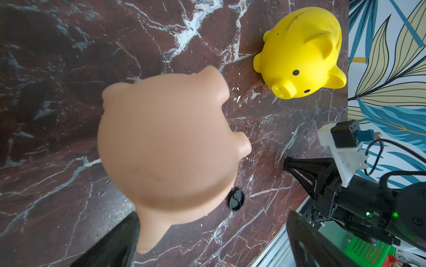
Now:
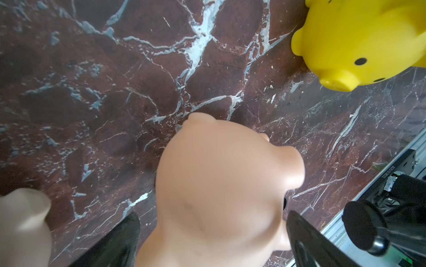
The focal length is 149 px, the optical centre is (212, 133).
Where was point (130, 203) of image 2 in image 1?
[85, 163]
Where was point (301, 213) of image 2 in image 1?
[256, 216]
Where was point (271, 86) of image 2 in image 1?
[237, 88]
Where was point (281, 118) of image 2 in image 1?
[244, 117]
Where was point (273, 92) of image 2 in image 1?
[239, 93]
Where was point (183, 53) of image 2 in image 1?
[173, 35]
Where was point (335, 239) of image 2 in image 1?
[283, 252]
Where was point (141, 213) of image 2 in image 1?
[96, 179]
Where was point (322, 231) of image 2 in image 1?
[273, 241]
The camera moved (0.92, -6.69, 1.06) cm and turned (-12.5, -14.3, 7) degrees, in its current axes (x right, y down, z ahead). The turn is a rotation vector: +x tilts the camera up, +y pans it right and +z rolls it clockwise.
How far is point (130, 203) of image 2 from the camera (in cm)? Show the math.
In image 1: (85, 163)
Lens distortion: small
With the camera's turn undone = (85, 163) rotated by (12.5, 14.3, -7) degrees = (143, 139)
Parallax in y = 139 − 203 = -64 px
Pixels from centre = 139 − 133 = 6 px
Depth = (focal length × move down − pixels from centre × move ahead) ÷ parallax = (149 × (-6.69) − 6 × 1.06) ÷ (-64) = (-996.81 − 6.36) ÷ (-64) = -1003.17 ÷ (-64) = 15.7 cm
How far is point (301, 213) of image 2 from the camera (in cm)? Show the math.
In image 1: (256, 216)
Lens distortion: small, but non-square pixels can throw off triangulation
Depth ≈ 27.9 cm
